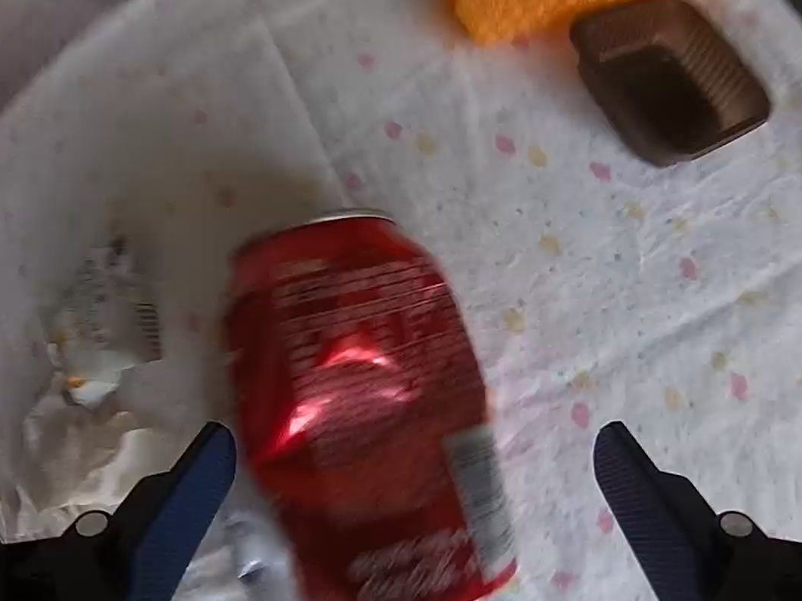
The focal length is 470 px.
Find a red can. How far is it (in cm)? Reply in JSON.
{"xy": [353, 365], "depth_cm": 10.4}
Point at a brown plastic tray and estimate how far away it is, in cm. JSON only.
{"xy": [676, 92], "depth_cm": 13.5}
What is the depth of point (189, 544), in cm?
7.9
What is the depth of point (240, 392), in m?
0.103
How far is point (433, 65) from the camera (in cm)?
17.3
